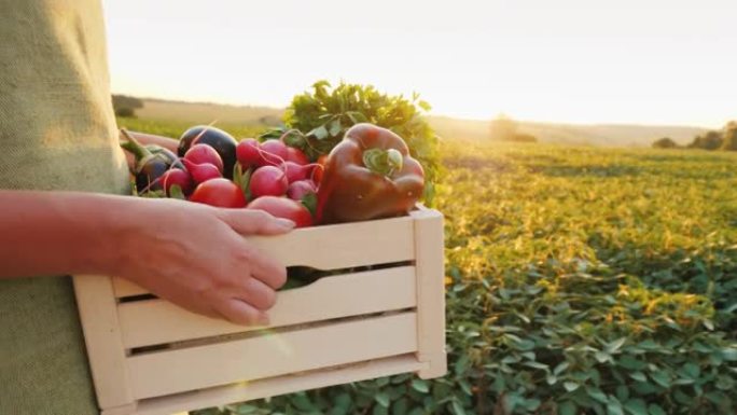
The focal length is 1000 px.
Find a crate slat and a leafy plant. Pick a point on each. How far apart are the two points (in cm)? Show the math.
Crate slat: pixel (329, 247), depth ≈ 88.9 cm
Leafy plant: pixel (351, 109), depth ≈ 109.0 cm
Gap across the image ≈ 14.4 cm
Depth gap = 109.0 − 88.9 = 20.1 cm
Total distance = √(gap across the image² + depth gap²) = √(14.4² + 20.1²) = 24.7 cm
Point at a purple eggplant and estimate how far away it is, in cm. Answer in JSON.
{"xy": [150, 164], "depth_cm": 97.7}
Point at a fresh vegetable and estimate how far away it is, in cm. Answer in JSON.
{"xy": [369, 177], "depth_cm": 90.3}
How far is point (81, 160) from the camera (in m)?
0.833
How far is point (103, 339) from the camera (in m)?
0.865
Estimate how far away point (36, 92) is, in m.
0.797
